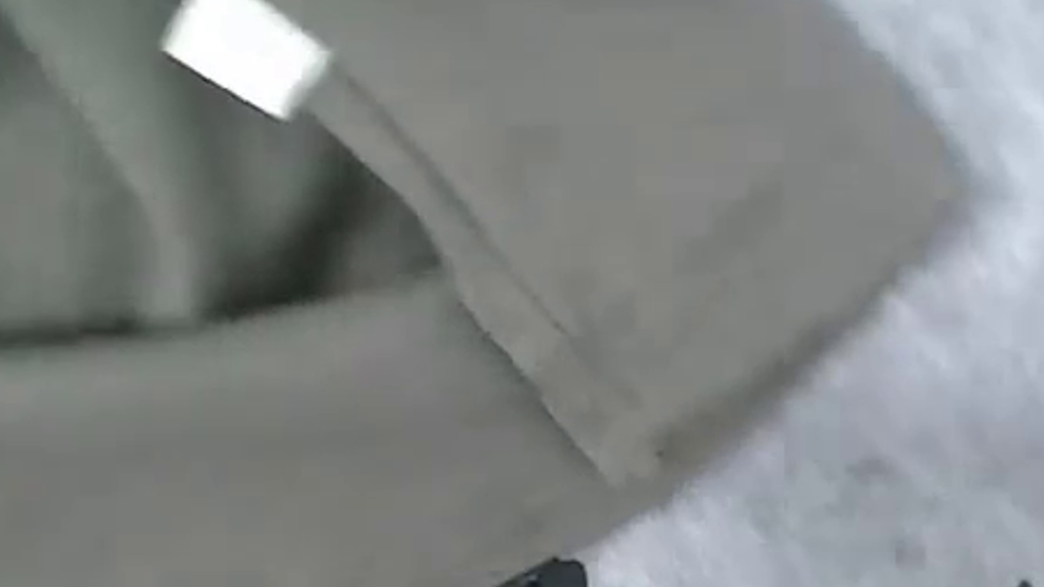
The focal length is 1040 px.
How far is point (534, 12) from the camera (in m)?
0.146
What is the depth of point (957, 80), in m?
0.163
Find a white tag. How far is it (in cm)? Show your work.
Position in the image: (244, 42)
Edges: (218, 86), (272, 5)
Span in the image = sqrt((272 - 218)**2 + (86 - 5)**2) = 97 px
Physical span ~ 1.4 cm
Distance = focal length * physical span / span in the image = 1040 * 1.4 / 97 = 15.0 cm
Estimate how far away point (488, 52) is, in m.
0.146
